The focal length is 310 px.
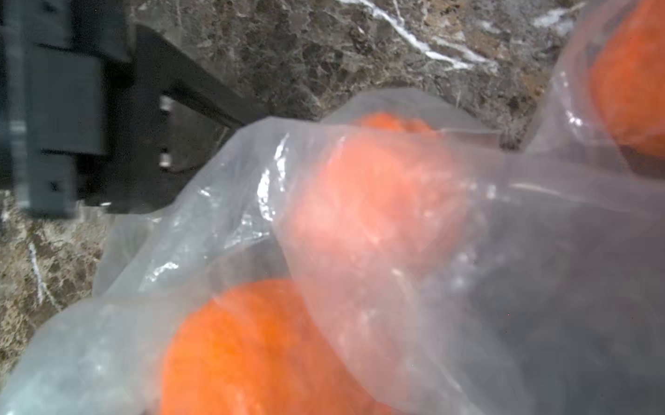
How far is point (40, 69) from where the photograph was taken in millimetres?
78

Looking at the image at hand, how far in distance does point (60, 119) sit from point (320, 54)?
0.548 feet

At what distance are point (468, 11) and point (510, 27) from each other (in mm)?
25

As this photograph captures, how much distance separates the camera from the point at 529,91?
0.190 metres

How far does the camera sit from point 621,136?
162 mm

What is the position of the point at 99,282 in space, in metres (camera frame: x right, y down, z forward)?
(-0.154, 0.046, 0.182)

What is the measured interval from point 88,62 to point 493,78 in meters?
0.195

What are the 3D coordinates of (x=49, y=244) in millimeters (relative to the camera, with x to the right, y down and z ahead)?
(-208, 25, 197)

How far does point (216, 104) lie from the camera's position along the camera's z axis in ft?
0.443

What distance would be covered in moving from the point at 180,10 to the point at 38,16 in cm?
20.7

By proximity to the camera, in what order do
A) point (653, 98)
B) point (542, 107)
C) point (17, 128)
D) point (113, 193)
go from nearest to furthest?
point (17, 128), point (113, 193), point (653, 98), point (542, 107)

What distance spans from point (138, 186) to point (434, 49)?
182 millimetres

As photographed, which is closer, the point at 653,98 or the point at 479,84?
the point at 653,98

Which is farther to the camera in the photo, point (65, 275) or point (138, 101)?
point (65, 275)

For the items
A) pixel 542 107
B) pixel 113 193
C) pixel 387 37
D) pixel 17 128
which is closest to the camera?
pixel 17 128

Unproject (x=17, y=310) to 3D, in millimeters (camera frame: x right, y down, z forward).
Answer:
(-223, 68, 184)

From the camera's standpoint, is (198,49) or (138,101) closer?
(138,101)

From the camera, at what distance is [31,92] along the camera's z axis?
7.7 cm

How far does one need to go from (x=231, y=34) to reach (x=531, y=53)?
0.632ft

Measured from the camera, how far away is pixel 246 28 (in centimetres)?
23.3

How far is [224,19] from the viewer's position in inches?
9.42

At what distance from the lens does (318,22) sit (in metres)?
0.225

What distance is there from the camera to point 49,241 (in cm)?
19.8
